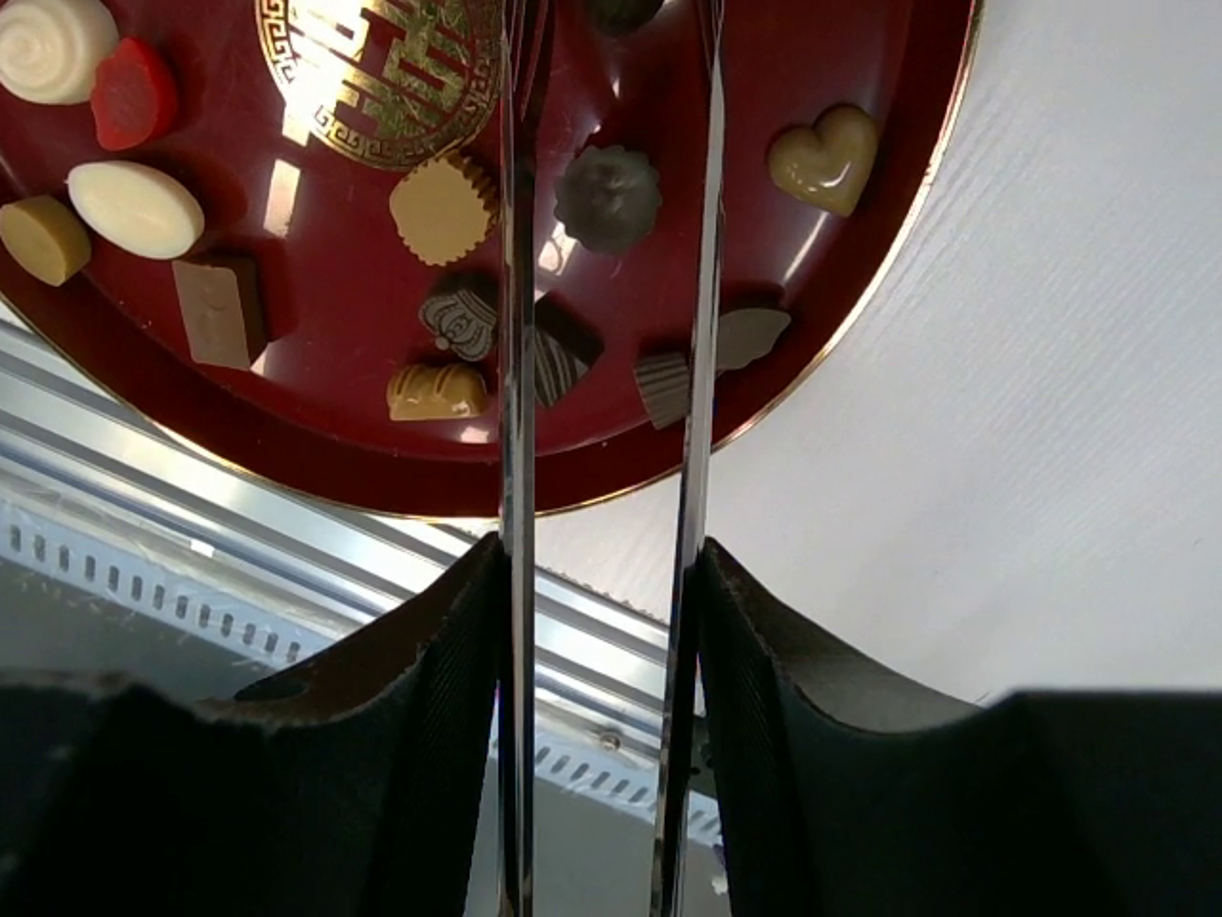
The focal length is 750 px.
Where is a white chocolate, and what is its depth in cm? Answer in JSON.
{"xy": [134, 205], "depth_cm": 22.2}
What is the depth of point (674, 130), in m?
0.21
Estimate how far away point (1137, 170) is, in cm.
20.3
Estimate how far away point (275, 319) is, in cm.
25.6
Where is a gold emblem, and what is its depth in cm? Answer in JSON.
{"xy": [392, 81], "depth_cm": 20.9}
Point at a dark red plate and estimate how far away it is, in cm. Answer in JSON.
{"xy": [308, 425], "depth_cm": 27.8}
